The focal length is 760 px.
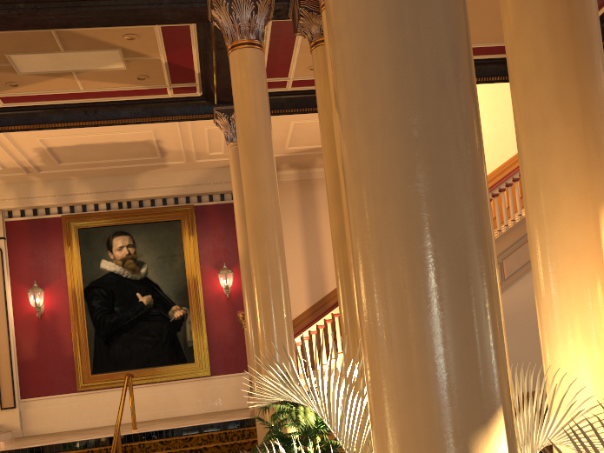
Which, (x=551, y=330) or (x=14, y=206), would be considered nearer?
(x=551, y=330)

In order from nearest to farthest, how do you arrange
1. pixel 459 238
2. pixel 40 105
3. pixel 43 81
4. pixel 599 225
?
pixel 459 238 < pixel 599 225 < pixel 43 81 < pixel 40 105

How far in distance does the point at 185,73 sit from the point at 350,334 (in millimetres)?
4811

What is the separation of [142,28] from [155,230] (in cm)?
682

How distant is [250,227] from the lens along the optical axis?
7433mm

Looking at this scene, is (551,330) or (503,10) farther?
(503,10)

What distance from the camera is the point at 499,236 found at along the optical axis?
12.3 meters

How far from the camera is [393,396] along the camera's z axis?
1.67m

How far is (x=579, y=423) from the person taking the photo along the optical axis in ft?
6.42

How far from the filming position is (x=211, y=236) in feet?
50.9

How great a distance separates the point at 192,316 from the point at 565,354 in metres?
13.0

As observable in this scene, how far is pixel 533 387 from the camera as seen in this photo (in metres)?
12.0

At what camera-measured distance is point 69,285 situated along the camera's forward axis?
591 inches

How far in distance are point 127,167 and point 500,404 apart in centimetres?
1367

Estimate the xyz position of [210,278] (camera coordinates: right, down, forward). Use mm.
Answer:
(-1802, 1064, 15342)

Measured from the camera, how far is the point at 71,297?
1498cm

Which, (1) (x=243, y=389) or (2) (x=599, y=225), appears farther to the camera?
(1) (x=243, y=389)

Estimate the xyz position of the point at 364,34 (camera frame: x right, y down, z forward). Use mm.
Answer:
(141, -437, 1810)

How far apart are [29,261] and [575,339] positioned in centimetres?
1397

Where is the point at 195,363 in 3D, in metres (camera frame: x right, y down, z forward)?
(-2.06, 2.71, 14.95)

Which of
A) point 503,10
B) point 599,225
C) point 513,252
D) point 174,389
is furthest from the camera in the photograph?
point 174,389

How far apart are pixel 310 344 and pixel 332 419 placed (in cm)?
1346

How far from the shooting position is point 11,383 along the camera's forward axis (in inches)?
571
